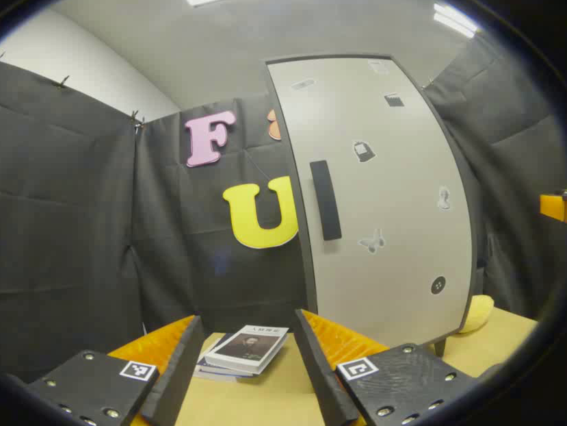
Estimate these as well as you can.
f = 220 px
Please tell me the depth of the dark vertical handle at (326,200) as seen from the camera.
37.8 centimeters

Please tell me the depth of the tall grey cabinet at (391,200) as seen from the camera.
37.9 centimeters

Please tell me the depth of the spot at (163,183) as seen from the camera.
104.1 centimeters

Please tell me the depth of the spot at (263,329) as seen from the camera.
70.5 centimeters

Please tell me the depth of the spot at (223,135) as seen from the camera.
108.9 centimeters

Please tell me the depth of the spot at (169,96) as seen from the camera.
227.3 centimeters

